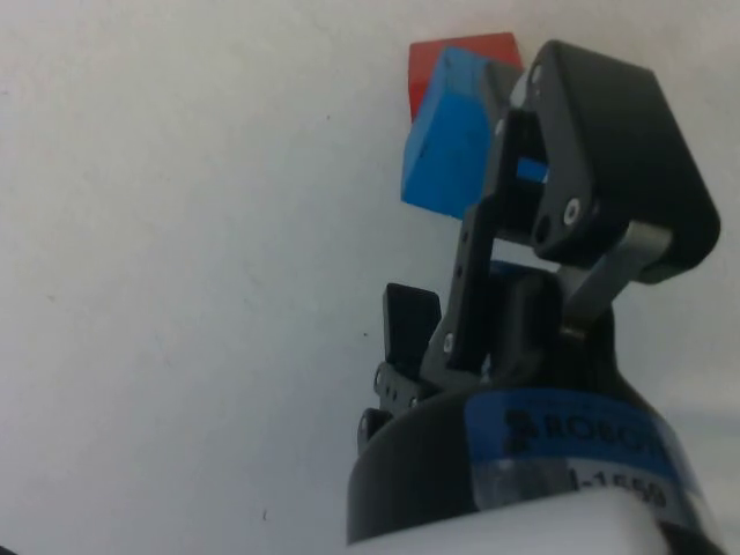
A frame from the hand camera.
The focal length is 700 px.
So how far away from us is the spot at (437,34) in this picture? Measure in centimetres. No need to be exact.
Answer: 34 cm
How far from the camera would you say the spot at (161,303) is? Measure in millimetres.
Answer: 448 mm
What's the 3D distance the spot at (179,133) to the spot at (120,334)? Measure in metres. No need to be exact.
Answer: 0.16 m
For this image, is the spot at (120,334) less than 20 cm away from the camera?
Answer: Nope
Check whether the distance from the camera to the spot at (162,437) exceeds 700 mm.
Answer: Nope
